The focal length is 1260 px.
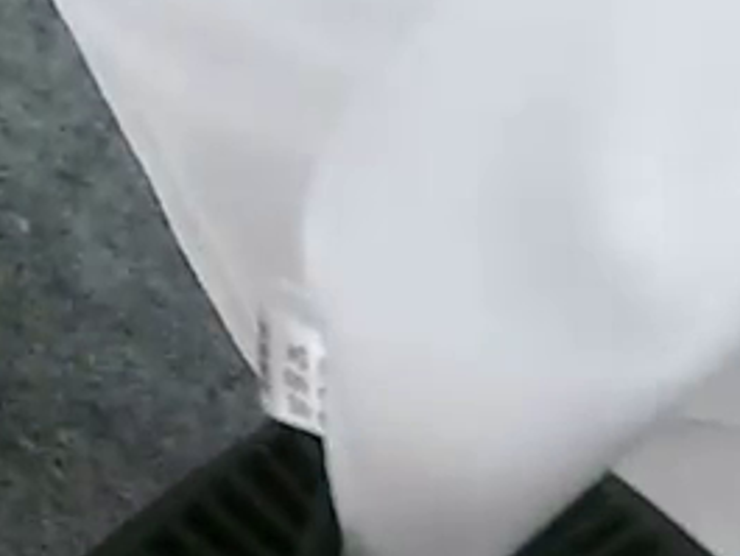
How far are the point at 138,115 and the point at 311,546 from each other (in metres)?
0.06

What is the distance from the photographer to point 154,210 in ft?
0.49

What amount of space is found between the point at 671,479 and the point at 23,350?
8.4cm

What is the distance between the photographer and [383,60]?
12.4cm

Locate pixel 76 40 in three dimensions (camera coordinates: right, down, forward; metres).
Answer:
(-0.032, -0.026, 0.141)

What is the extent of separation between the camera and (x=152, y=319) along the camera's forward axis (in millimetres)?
159

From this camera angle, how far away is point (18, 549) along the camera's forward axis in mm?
191

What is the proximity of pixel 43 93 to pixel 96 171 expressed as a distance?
0.01 m

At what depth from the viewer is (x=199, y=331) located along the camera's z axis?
0.518 feet

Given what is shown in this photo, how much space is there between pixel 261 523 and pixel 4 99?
2.59 inches

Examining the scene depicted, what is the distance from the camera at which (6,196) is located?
0.16m

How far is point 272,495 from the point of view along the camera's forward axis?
0.368 ft

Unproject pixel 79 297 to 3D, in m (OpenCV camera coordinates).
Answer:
(-0.036, 0.002, 0.161)

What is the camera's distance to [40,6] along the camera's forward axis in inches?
5.53

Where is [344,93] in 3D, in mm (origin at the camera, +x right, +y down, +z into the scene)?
(-3, -19, 129)

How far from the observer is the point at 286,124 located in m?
0.14
